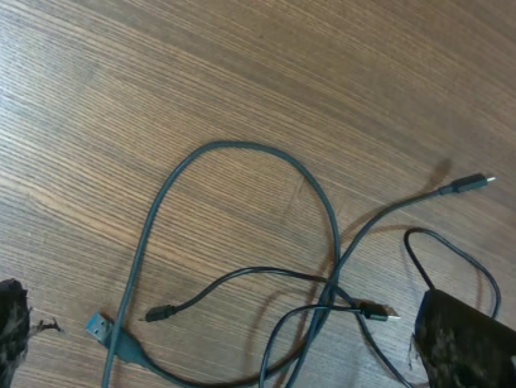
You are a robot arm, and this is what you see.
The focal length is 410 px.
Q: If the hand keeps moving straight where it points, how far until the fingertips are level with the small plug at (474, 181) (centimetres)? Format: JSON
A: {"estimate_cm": 22.7}
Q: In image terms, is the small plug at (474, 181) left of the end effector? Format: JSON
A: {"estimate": false}
